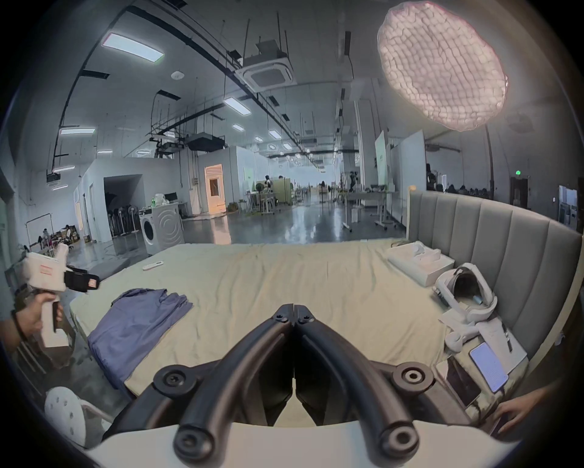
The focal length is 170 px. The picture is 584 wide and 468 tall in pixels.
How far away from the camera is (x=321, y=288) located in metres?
0.64

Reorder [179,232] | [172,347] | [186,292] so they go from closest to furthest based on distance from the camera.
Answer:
[172,347] → [186,292] → [179,232]

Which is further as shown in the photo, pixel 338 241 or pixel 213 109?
pixel 213 109

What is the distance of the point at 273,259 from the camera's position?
0.96 metres

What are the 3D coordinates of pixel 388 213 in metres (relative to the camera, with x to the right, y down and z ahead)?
(2.593, -0.559, 4.158)

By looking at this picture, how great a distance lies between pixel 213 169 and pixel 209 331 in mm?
7605

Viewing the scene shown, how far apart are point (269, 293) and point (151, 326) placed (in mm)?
458

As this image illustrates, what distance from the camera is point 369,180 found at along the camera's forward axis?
520.1cm

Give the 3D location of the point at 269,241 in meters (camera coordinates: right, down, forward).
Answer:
(-0.409, 0.131, 3.178)

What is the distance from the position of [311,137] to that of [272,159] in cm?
196.5

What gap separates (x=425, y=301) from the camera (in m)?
0.46

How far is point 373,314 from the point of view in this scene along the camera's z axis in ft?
1.52

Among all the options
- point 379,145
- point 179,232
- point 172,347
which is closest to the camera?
point 172,347

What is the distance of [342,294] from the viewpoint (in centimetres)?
58.5

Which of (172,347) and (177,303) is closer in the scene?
(172,347)

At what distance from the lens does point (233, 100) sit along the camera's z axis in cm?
354.5

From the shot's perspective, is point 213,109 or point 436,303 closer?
point 436,303

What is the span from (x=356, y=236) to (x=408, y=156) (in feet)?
6.17

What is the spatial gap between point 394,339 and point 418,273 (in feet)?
1.14

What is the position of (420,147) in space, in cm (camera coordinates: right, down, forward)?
(205.6, -138.9, 204.8)

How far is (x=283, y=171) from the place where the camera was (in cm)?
674.8

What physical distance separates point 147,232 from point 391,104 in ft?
25.69

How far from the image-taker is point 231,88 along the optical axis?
3641 millimetres
